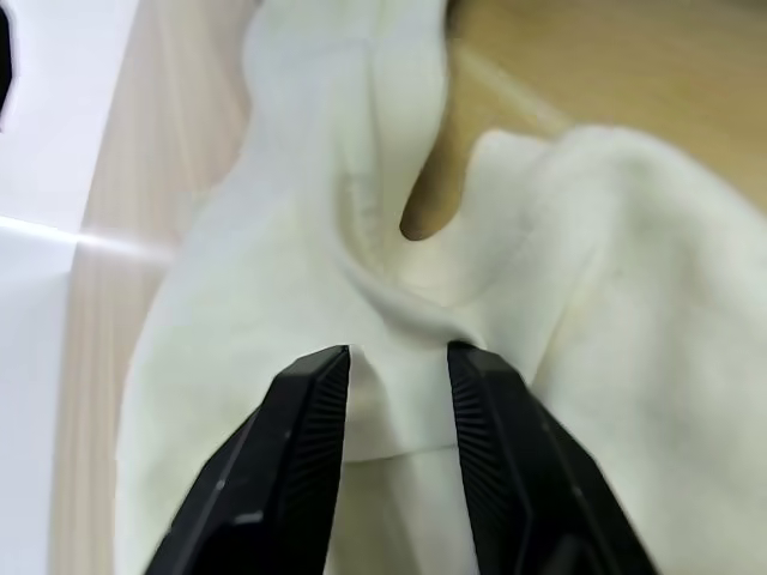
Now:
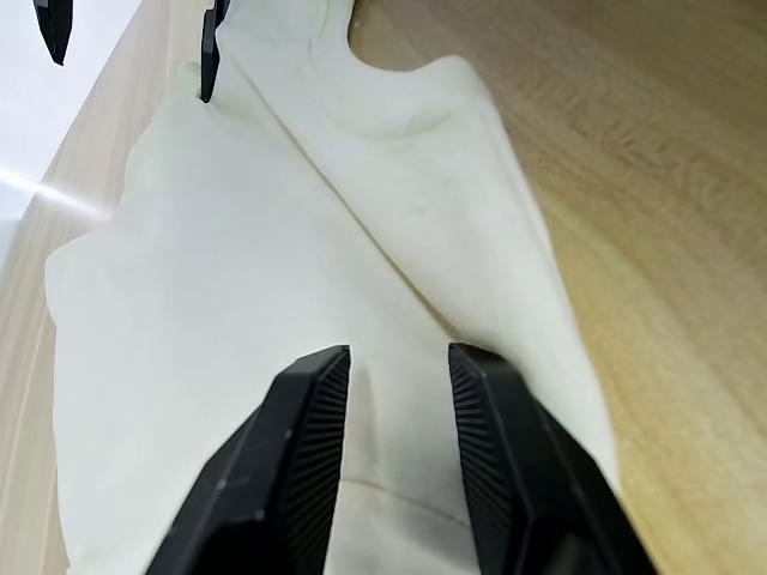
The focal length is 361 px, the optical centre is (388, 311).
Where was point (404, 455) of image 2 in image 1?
hidden
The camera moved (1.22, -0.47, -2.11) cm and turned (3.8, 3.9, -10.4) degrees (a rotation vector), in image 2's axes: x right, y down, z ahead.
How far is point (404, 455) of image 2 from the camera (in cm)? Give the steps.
In image 1: hidden, so can't triangulate
Estimated depth ≈ 9.9 cm
